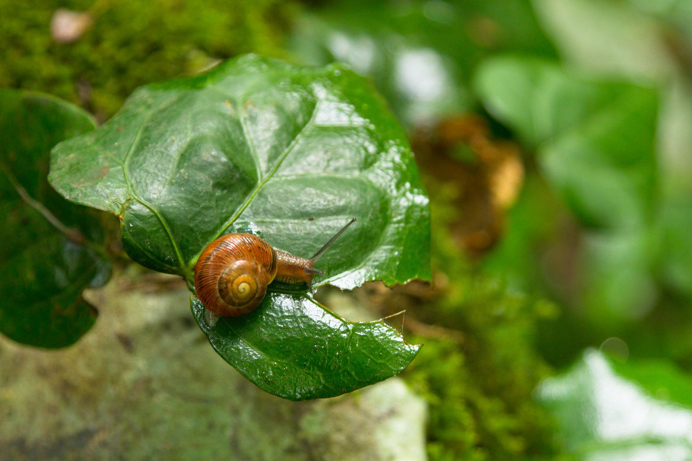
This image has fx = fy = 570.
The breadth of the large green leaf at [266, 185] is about 0.073 m.
